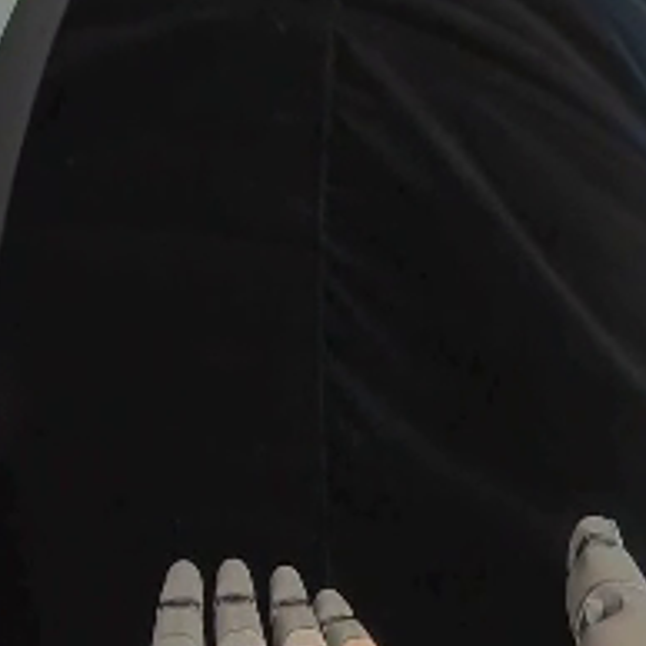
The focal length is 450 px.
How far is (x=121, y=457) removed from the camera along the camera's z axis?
0.565 meters

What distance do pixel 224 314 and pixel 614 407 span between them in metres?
0.750

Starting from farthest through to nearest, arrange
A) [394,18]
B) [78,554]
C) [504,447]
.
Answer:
[394,18], [504,447], [78,554]

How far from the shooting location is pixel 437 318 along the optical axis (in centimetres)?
73.4

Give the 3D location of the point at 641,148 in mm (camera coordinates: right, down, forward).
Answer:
(841, -459, 1062)

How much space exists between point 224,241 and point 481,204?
1.513 feet

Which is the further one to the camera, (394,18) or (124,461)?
(394,18)

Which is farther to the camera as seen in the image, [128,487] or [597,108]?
[597,108]

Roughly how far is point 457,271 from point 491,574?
1.375ft

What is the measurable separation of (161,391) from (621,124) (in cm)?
121.8

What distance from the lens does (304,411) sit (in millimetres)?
640

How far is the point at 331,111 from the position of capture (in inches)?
31.04

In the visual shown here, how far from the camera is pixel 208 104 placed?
733mm

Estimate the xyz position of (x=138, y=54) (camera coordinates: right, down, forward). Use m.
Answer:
(-0.319, -0.370, 0.732)

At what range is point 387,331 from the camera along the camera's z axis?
2.313 ft

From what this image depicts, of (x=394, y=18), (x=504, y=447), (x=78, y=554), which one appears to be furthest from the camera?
(x=394, y=18)

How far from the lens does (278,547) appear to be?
57.9cm

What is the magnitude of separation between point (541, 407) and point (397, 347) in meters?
0.287

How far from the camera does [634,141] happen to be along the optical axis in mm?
1059

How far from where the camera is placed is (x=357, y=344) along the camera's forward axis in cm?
68.7

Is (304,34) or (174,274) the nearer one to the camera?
(174,274)

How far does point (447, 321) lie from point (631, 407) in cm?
46.1

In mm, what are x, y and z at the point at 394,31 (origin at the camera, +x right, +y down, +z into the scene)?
(117, -483, 887)
